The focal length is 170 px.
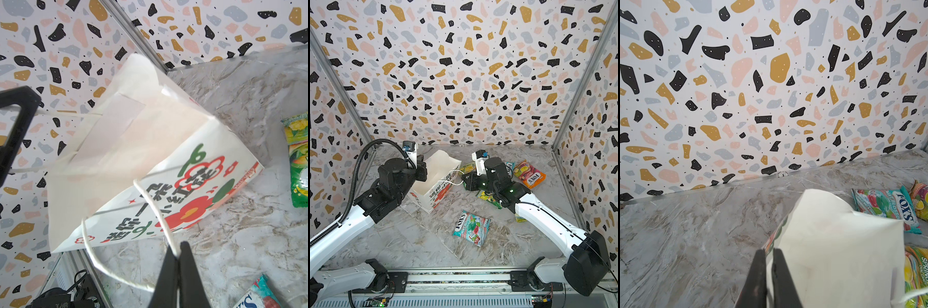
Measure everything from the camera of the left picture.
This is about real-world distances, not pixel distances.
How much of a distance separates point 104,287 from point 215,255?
1.083 ft

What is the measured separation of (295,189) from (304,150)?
6.2 cm

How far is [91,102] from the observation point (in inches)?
26.45

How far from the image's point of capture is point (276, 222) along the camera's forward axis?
26.6 cm

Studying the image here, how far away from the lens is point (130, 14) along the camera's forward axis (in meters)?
0.625

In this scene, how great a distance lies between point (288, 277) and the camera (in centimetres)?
22.9

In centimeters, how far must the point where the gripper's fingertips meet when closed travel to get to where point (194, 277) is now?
2.8

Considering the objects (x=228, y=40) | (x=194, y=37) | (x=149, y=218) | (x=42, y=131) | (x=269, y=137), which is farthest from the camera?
(x=42, y=131)

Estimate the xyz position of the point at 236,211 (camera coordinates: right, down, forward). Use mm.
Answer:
(163, 107, 318)

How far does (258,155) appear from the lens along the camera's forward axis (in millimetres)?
331

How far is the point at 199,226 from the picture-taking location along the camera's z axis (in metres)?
0.360

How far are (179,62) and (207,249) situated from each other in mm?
654

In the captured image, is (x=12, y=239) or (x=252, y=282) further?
(x=12, y=239)

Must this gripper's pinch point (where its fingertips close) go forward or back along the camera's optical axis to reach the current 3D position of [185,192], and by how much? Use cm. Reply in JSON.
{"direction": "forward", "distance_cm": 8.8}

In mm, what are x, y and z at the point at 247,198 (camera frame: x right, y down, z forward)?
(184, 82, 313)

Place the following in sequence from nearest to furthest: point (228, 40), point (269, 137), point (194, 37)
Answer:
point (269, 137) < point (228, 40) < point (194, 37)

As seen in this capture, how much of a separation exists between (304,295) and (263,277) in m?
0.052

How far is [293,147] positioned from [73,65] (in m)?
0.671

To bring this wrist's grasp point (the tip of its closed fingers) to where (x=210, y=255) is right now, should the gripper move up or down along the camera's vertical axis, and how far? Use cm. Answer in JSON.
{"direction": "down", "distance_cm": 13.3}

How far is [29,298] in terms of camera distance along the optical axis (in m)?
0.685

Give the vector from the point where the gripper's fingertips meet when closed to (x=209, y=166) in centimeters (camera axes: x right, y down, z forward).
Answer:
(4.1, -3.8, 6.7)

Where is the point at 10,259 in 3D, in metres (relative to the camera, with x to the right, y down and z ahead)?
(-0.455, 0.318, 0.628)

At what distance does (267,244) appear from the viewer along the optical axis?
0.262 metres

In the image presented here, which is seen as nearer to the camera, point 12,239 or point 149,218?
point 149,218

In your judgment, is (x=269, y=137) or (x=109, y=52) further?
(x=109, y=52)

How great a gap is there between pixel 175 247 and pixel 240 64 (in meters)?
0.544

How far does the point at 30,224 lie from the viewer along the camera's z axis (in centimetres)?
64.1
